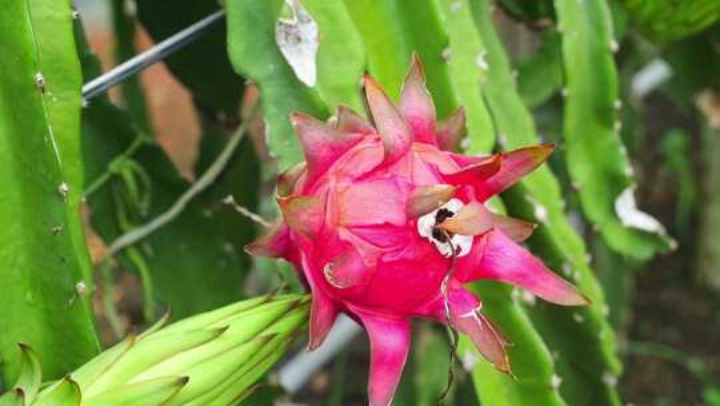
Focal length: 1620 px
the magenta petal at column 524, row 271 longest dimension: 4 cm
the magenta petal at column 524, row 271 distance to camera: 62 cm
